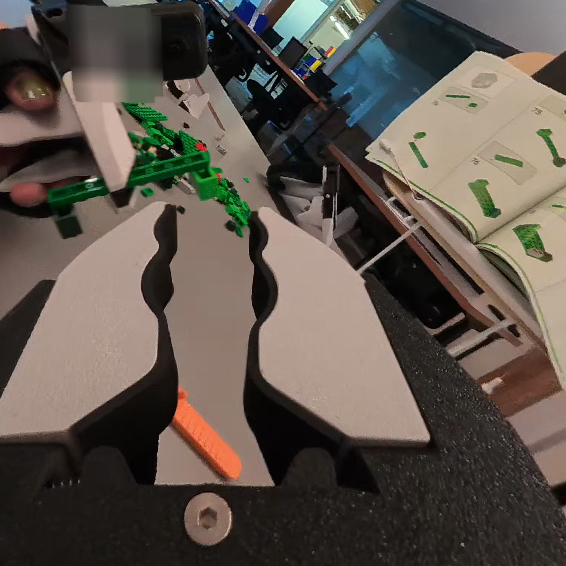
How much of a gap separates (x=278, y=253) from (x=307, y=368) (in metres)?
0.04

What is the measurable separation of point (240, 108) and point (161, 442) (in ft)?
15.72

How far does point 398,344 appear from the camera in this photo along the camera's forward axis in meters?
0.09

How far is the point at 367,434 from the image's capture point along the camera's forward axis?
0.07m

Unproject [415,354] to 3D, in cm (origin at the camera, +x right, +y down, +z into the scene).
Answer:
(2.4, 1.3, 8.3)

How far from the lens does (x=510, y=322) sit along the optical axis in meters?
0.51

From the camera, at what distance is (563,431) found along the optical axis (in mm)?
3371

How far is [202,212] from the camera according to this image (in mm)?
428

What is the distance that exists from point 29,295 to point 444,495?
0.08 m

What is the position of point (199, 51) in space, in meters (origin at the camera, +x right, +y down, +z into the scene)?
(-0.054, -0.149, 0.239)

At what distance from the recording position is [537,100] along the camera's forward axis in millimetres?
481

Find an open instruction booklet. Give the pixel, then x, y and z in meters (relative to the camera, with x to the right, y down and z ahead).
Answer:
(543, 192), at (0.265, -0.099, 0.470)

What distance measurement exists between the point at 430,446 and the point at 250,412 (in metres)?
0.03

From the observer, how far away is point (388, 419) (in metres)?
0.07

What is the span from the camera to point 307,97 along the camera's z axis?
11.350ft
